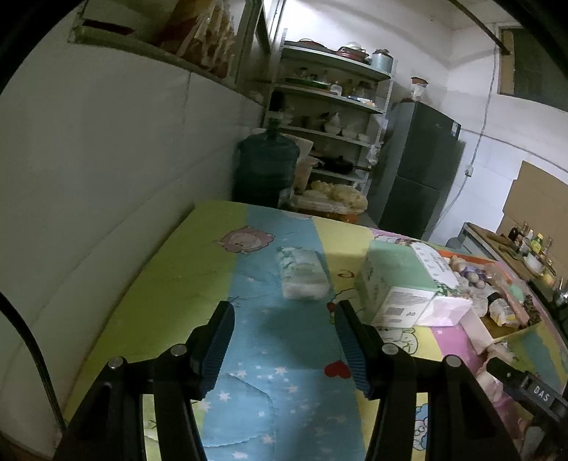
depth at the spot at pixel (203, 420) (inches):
4.6
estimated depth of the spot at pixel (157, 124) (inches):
9.5
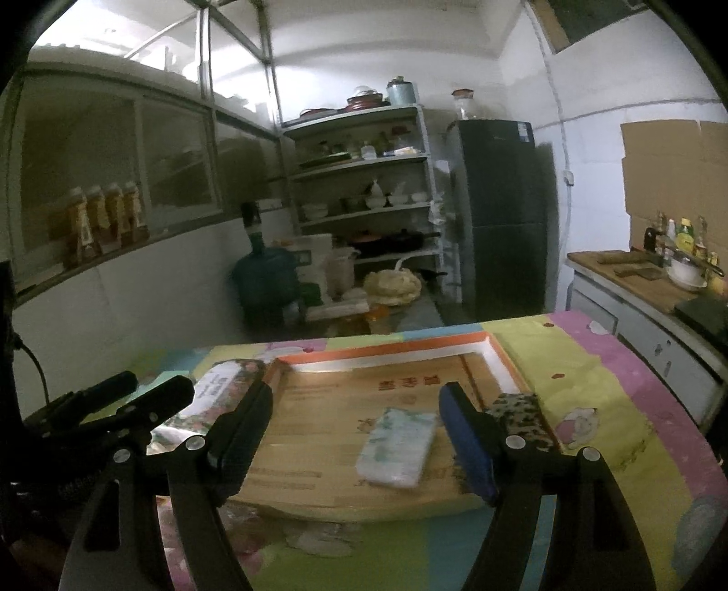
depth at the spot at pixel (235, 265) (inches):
42.7
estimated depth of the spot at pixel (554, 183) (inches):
59.2
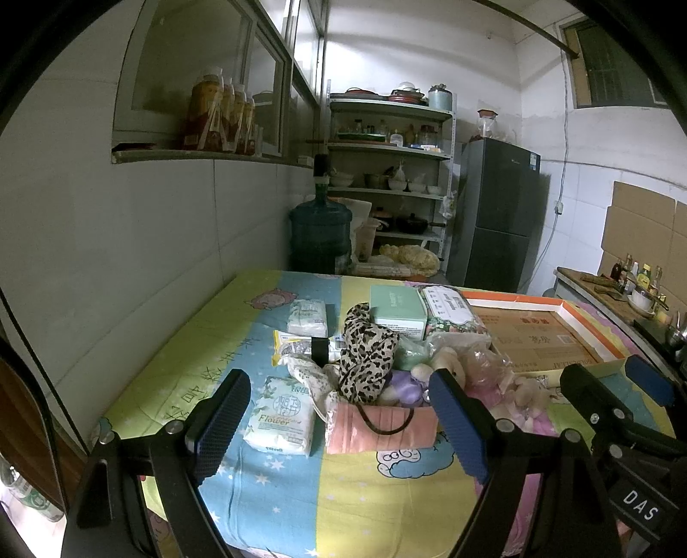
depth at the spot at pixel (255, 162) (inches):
24.3
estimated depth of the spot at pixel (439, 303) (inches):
13.1
